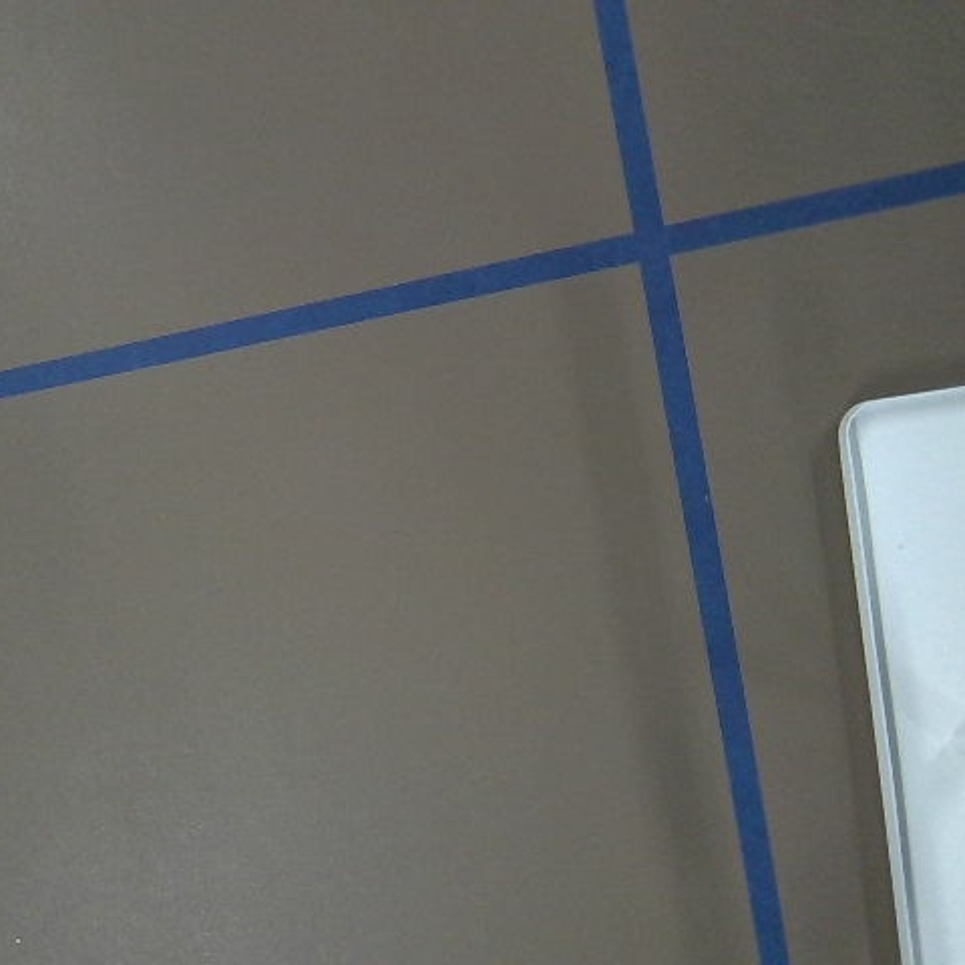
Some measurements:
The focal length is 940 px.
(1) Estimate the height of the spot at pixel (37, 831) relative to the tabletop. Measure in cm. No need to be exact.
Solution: 0 cm
